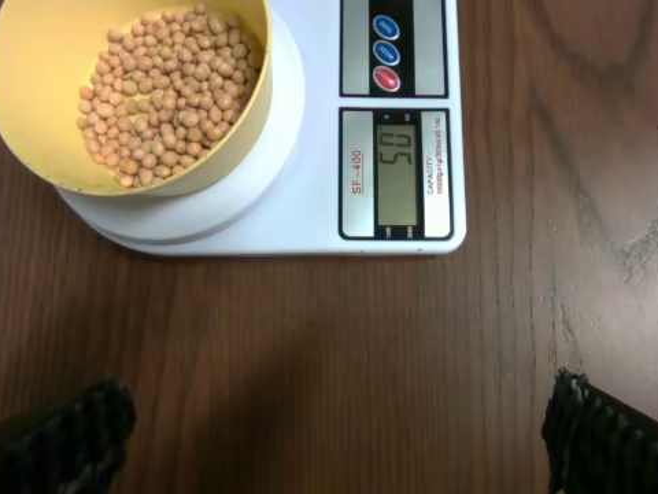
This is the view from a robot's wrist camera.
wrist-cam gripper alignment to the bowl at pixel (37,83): left 13.3 cm, up 5.2 cm
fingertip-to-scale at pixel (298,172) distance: 14.4 cm
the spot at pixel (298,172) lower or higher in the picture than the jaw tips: higher
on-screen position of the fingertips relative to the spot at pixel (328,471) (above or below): above
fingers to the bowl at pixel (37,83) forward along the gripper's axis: 13.5 cm
